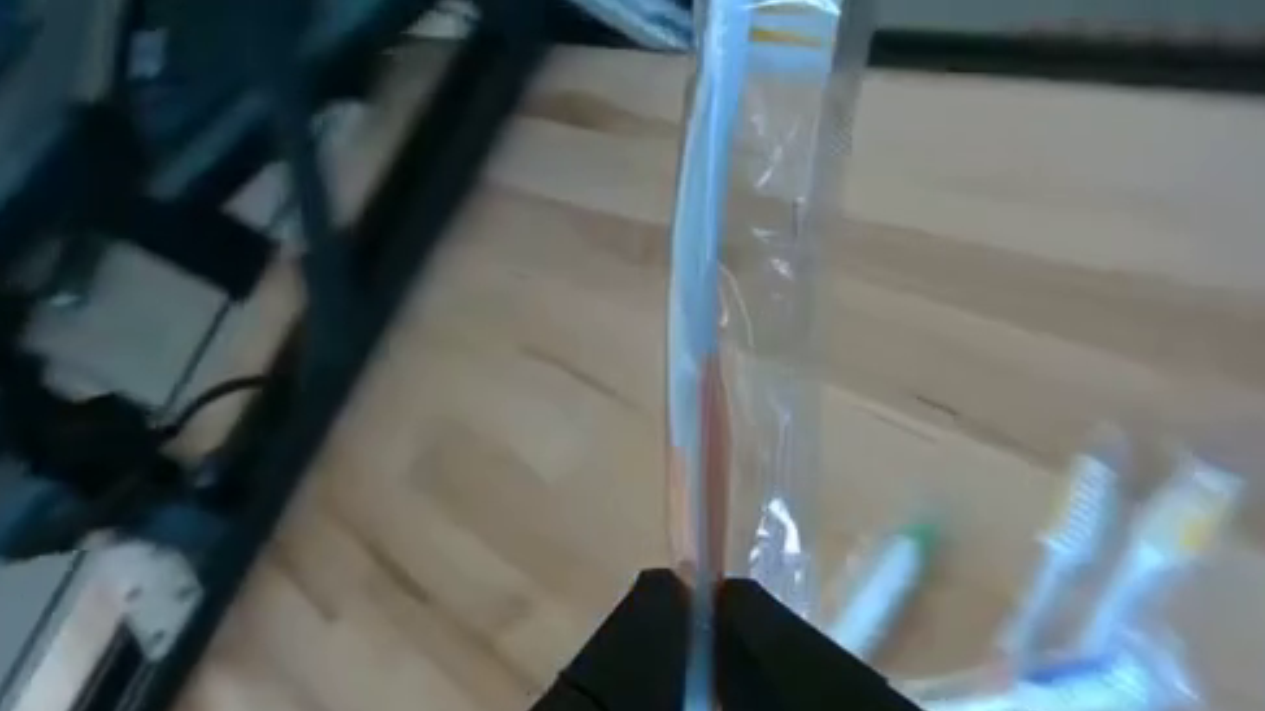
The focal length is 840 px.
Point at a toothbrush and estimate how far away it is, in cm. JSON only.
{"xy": [1084, 520], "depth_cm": 26.7}
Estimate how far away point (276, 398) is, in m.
0.549
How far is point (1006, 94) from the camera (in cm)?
35.0
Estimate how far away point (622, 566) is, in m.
0.361
